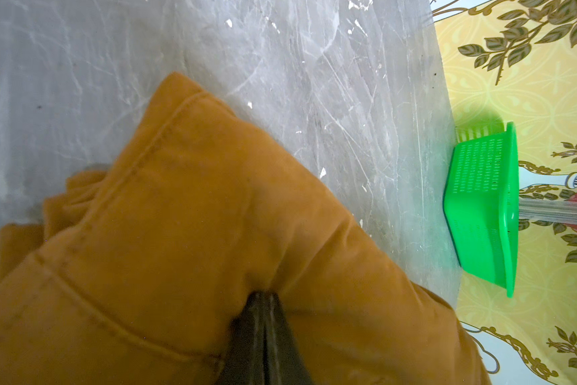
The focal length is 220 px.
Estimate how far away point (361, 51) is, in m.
0.238
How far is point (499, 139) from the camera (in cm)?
48.4
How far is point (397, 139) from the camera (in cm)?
30.3
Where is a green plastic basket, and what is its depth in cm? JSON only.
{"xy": [482, 188], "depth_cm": 44.4}
